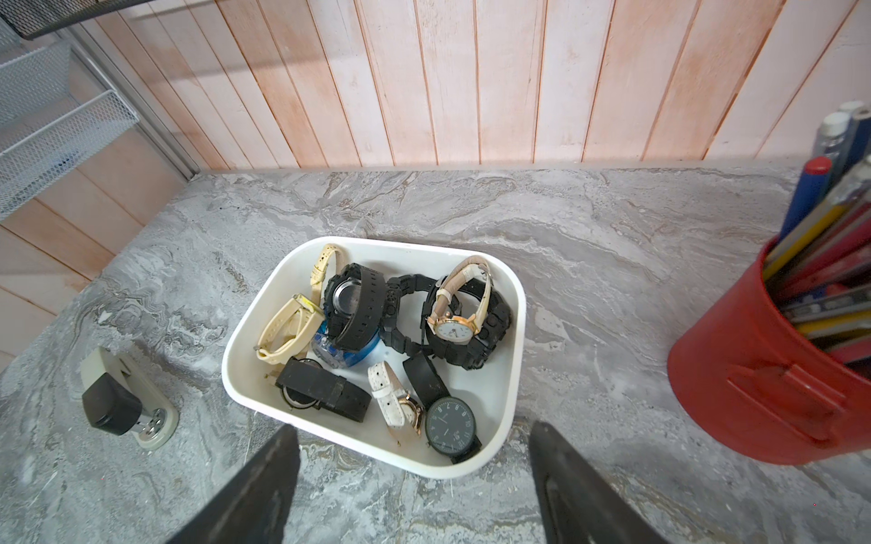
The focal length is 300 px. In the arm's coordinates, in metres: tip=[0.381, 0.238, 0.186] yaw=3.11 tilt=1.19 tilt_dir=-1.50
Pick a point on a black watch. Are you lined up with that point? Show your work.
Black watch: pixel (355, 333)
Where the gripper would land if lowered straight down: (474, 505)
Gap right in the picture ≈ -0.080 m
Gap up in the picture ≈ 0.103 m
Picture right, in the arm's axes = (cos(yaw), sin(yaw)) = (cos(3.11), sin(3.11)) = (-1.000, 0.032)
Picture up, in the arm's axes = (-sin(yaw), cos(yaw)) = (-0.032, -1.000)
Move = gap right · picture right + gap up · picture up = -0.080 · (-1.000, 0.032) + 0.103 · (-0.032, -1.000) = (0.077, -0.106) m
New position = tip + move = (0.381, 0.238) + (0.077, -0.106) = (0.458, 0.132) m
Distance to move = √(0.077² + (-0.106)²) = 0.131 m
Lined up (within 0.02 m)? 0.131 ≥ 0.02, so no
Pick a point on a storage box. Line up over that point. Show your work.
Storage box: pixel (485, 388)
Where the gripper would land if lowered straight down: (474, 505)
Gap right in the picture ≈ 0.019 m
Gap up in the picture ≈ 0.074 m
Picture right, in the arm's axes = (cos(yaw), sin(yaw)) = (cos(3.11), sin(3.11)) = (-1.000, 0.032)
Picture up, in the arm's axes = (-sin(yaw), cos(yaw)) = (-0.032, -1.000)
Move = gap right · picture right + gap up · picture up = 0.019 · (-1.000, 0.032) + 0.074 · (-0.032, -1.000) = (-0.021, -0.073) m
New position = tip + move = (0.381, 0.238) + (-0.021, -0.073) = (0.360, 0.165) m
Distance to move = √((-0.021)² + (-0.073)²) = 0.076 m
Already lined up (within 0.02 m)? 0.076 ≥ 0.02, so no
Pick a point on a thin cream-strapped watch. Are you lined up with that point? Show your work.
Thin cream-strapped watch: pixel (455, 329)
Where the gripper would land if lowered straight down: (474, 505)
Gap right in the picture ≈ 0.002 m
Gap up in the picture ≈ 0.096 m
Picture right, in the arm's axes = (cos(yaw), sin(yaw)) = (cos(3.11), sin(3.11)) = (-1.000, 0.032)
Picture up, in the arm's axes = (-sin(yaw), cos(yaw)) = (-0.032, -1.000)
Move = gap right · picture right + gap up · picture up = 0.002 · (-1.000, 0.032) + 0.096 · (-0.032, -1.000) = (-0.005, -0.096) m
New position = tip + move = (0.381, 0.238) + (-0.005, -0.096) = (0.376, 0.142) m
Distance to move = √((-0.005)² + (-0.096)²) = 0.096 m
Lined up (within 0.02 m)? 0.096 ≥ 0.02, so no
